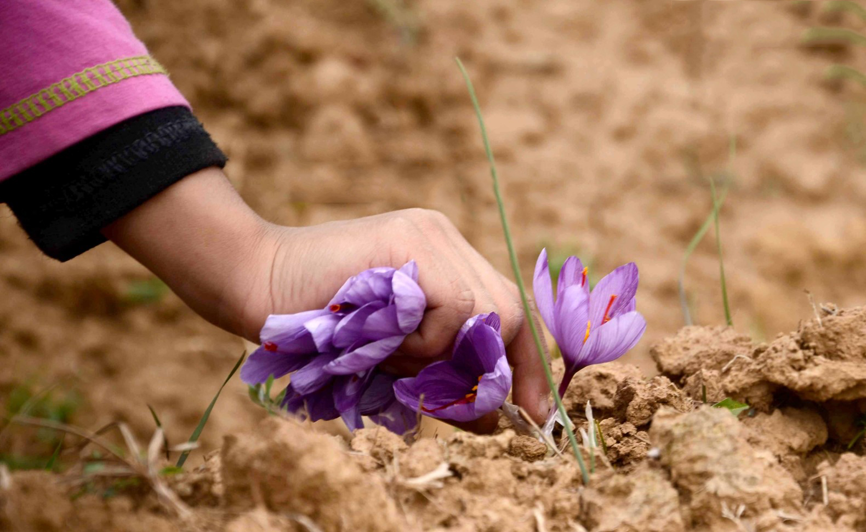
Physically, the green grass blade located at (x=516, y=275) is about 6.9 inches in length.
Along the camera's viewing axis, the green grass blade located at (x=516, y=275) is 15.8 inches out.
Measured across, the purple saffron crocus flower located at (x=588, y=313) comes to 1.8 inches.
The range from the camera to the purple saffron crocus flower located at (x=588, y=313) is 17.8 inches.
